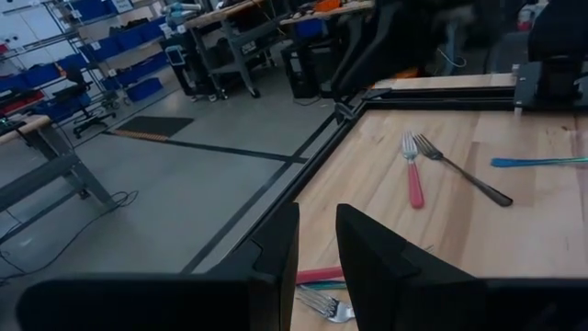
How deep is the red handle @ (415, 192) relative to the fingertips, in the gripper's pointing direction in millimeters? 330 millimetres.
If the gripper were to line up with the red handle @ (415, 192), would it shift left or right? Right.
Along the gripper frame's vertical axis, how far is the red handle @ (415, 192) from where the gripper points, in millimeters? 140 millimetres down.
